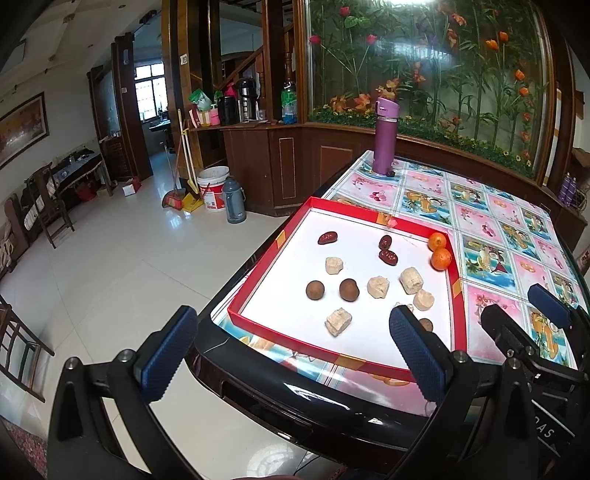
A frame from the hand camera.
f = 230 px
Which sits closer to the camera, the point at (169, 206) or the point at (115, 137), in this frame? the point at (169, 206)
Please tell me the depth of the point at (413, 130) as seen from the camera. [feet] 3.8 ft
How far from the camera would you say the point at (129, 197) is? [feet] 7.7 ft
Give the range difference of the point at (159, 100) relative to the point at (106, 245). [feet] 7.1 ft
